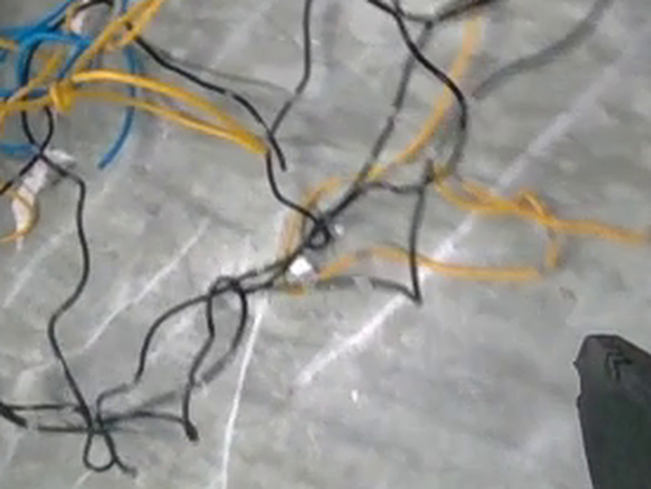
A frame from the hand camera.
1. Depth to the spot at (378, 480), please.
276 millimeters
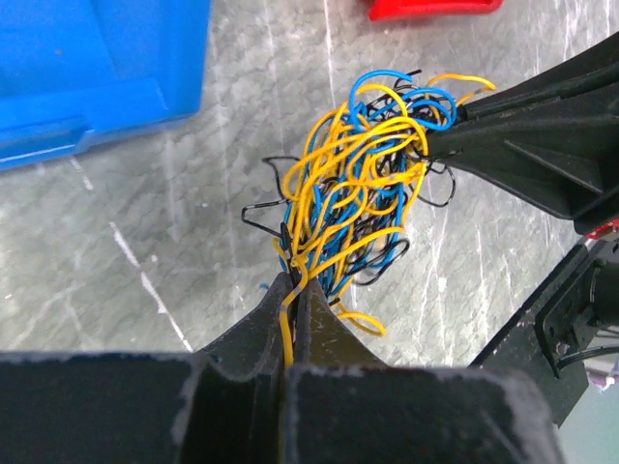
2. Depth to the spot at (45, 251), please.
179 millimeters
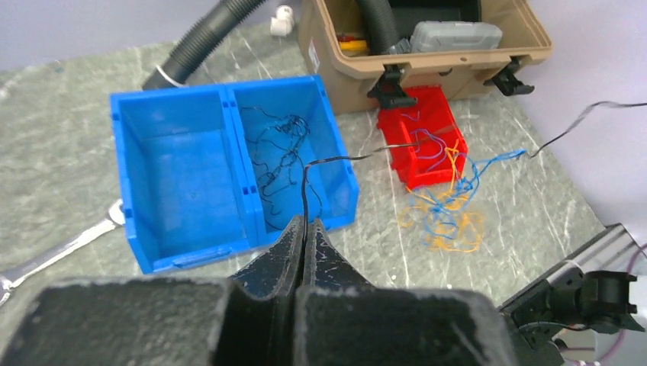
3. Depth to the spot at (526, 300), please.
599 millimeters
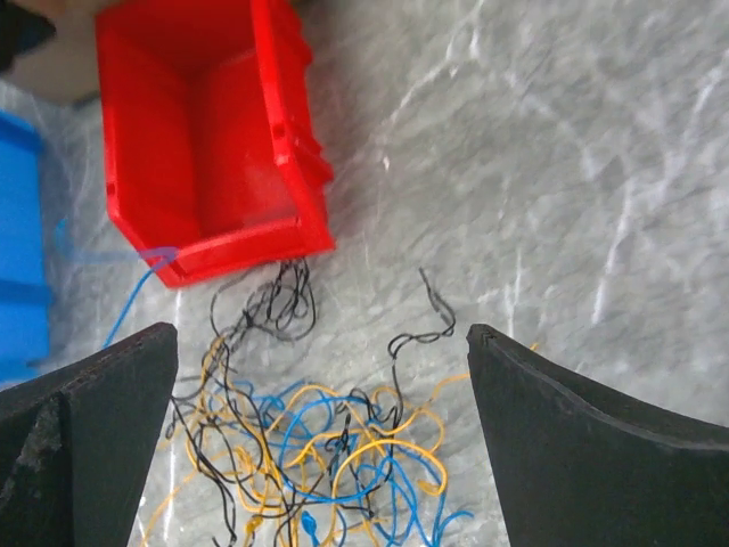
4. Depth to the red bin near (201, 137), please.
363 millimeters
